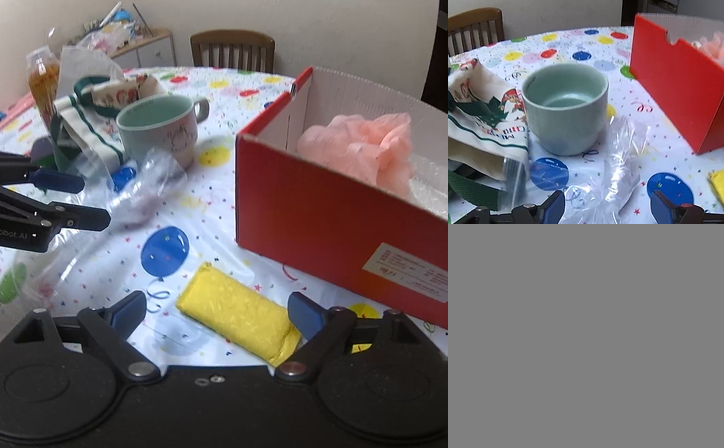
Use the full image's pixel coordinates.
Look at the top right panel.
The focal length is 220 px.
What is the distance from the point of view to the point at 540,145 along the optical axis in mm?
243

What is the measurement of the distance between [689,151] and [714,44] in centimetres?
16.3

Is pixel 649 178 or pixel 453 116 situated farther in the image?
pixel 649 178

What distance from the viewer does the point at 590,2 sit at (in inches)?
46.07

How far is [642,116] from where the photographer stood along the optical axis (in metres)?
0.285

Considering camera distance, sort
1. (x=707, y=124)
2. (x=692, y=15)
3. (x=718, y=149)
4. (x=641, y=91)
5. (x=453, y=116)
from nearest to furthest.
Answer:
(x=453, y=116) < (x=707, y=124) < (x=718, y=149) < (x=641, y=91) < (x=692, y=15)

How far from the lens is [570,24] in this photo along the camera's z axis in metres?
1.215

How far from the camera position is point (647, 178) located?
20.9 cm

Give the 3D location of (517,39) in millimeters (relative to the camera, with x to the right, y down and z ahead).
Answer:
(-182, -194, 534)

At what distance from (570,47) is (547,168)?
318mm

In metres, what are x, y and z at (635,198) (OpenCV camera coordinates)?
(0.046, 0.081, 0.192)

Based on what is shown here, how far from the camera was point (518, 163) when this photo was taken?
191 mm

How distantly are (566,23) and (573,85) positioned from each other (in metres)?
1.073

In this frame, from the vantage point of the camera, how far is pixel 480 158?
0.180 meters

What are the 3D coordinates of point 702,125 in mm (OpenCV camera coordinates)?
(125, 11, 212)

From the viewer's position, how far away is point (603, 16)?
49.32 inches

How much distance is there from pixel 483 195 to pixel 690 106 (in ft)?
0.749

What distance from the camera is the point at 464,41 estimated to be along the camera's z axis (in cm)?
101.6

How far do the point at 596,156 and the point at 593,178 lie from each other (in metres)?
0.029

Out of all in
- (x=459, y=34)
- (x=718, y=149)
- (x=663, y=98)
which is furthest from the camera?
(x=459, y=34)

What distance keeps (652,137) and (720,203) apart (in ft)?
0.372

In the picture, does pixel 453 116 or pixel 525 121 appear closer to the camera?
pixel 453 116
